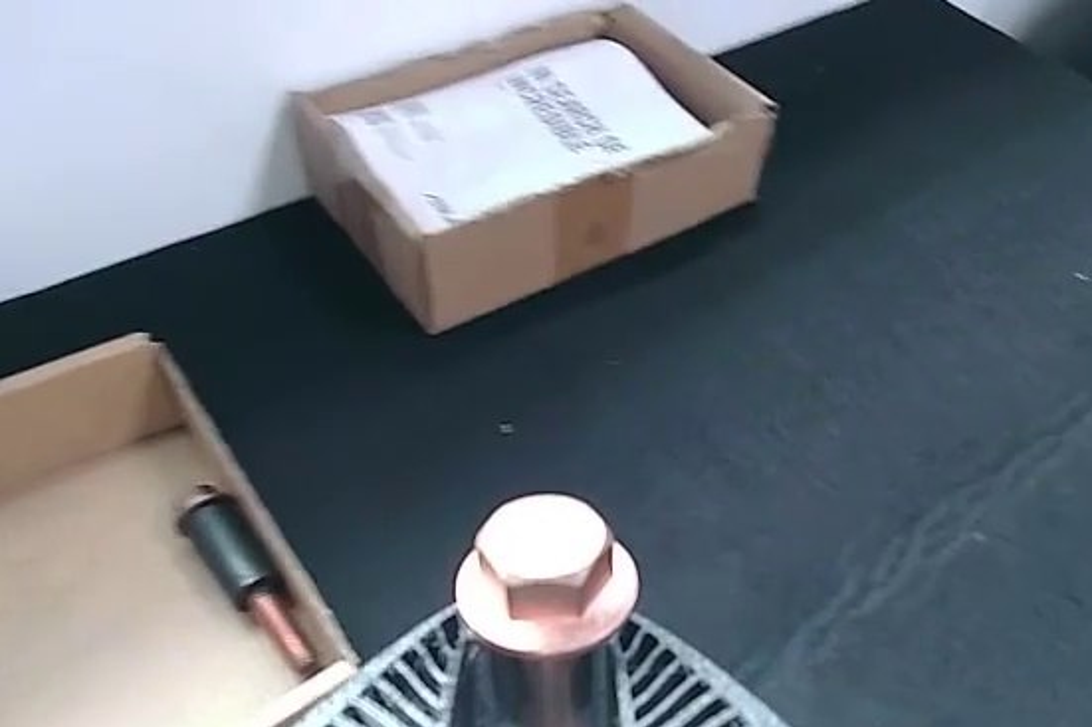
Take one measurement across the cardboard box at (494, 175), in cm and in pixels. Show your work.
Physical span ≈ 21.0 cm
Opposite edges: (339, 221), (763, 96)
Span in pixels = √((763 - 339)² + (221 - 96)²) = 442 px
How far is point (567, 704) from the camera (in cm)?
11.5
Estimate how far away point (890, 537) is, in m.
0.35
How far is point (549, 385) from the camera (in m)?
0.39
